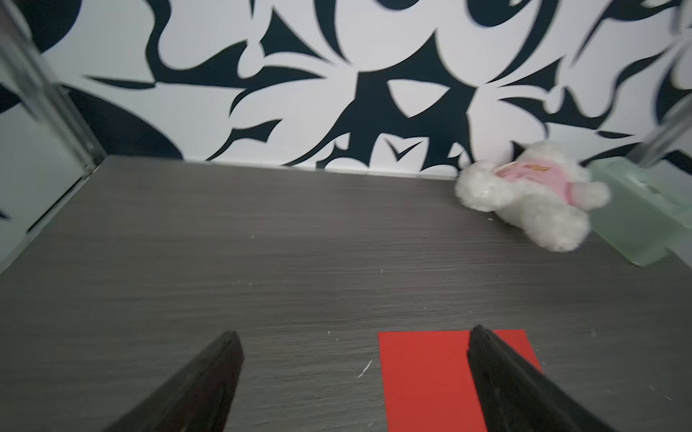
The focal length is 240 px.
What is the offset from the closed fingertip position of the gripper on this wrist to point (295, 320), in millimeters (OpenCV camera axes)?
(-72, 82, 207)

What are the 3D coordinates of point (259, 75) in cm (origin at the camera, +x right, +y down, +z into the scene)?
(-15.2, -20.2, 39.1)

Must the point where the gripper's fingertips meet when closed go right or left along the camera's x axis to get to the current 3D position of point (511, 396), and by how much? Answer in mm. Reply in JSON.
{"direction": "right", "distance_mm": 49}

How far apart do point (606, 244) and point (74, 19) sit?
950 mm

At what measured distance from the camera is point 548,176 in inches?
17.36

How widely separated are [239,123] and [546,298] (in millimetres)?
584

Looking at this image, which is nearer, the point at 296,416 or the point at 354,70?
the point at 296,416

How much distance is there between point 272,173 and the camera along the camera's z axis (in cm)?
48.5

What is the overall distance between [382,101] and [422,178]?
194mm

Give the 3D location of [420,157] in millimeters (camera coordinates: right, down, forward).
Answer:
(151, -106, 539)

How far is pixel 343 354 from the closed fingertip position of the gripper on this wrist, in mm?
221

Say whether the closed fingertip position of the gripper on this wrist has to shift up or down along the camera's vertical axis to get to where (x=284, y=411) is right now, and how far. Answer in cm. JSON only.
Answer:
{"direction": "down", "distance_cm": 14.3}

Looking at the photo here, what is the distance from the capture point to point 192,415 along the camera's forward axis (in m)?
0.07

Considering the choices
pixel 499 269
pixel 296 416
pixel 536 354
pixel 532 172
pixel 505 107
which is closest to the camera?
pixel 296 416

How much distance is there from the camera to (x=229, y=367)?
8.9 centimetres

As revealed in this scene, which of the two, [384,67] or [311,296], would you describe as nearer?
[311,296]

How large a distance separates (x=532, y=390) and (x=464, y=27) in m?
0.47

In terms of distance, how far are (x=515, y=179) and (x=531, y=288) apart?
188 millimetres

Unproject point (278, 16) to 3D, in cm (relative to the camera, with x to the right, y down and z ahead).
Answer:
(-10.6, -25.6, 34.4)

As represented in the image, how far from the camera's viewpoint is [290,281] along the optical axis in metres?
0.34

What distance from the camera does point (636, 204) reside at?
1.484 feet

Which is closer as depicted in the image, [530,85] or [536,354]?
[536,354]

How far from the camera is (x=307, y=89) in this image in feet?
1.37

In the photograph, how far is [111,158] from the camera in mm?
443

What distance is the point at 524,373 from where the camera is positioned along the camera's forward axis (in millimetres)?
70

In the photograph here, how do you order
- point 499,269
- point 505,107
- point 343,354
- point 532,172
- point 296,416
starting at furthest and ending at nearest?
point 505,107, point 532,172, point 499,269, point 343,354, point 296,416

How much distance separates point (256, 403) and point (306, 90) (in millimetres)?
415
